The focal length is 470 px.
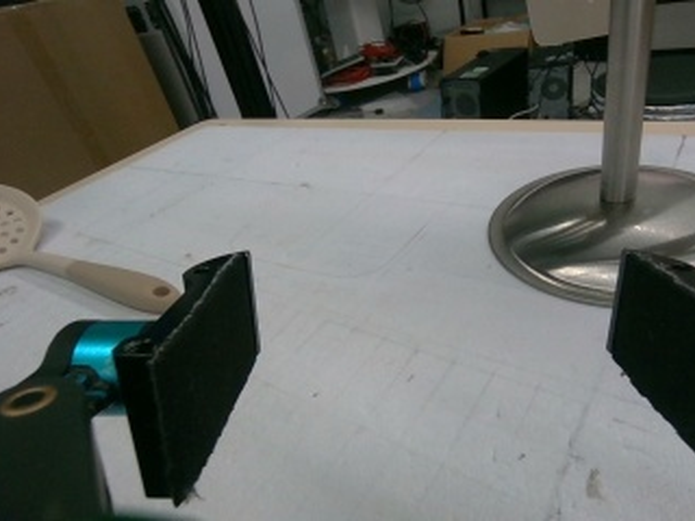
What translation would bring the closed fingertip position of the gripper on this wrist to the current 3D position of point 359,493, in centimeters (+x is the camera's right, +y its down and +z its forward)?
(-1.3, 7.9, 6.2)

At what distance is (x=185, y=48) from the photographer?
1.407 metres

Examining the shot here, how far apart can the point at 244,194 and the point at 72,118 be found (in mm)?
1673

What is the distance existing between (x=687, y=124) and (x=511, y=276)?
221 mm

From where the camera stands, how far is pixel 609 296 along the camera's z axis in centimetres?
21.4

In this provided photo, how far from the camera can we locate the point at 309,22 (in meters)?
2.849

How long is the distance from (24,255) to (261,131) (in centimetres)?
28.8

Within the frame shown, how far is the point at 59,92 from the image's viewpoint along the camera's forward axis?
1746mm

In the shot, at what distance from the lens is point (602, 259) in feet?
0.763

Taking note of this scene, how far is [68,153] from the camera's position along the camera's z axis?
5.878 ft

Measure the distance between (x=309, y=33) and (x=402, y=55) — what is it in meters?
0.570

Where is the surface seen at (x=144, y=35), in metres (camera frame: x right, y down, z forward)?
(-0.853, -0.951, 2.057)

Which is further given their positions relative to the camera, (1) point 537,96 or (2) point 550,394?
(1) point 537,96

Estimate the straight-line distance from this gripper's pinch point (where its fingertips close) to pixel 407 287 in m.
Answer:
0.156

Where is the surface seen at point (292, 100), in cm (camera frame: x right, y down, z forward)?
(-28.7, -84.3, 252.1)

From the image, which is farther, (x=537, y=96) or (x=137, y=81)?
(x=137, y=81)

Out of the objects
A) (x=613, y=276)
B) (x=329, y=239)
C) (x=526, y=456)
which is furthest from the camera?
(x=329, y=239)

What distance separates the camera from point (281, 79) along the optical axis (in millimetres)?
2431

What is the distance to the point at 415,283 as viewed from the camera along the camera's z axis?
0.876ft

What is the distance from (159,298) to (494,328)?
0.204m

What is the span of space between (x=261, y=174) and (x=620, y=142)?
1.092ft

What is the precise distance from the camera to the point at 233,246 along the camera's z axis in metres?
0.364

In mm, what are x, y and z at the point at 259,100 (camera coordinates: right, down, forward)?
(-277, -510, 1533)

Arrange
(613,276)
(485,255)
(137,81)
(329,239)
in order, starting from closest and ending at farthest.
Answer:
(613,276) → (485,255) → (329,239) → (137,81)

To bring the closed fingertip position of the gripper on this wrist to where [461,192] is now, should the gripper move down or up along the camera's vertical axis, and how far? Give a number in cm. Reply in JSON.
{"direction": "up", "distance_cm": 5.6}

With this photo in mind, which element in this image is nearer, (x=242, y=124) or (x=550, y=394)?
(x=550, y=394)

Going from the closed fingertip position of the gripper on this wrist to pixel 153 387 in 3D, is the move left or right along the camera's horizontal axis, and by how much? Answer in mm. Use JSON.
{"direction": "left", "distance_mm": 43}
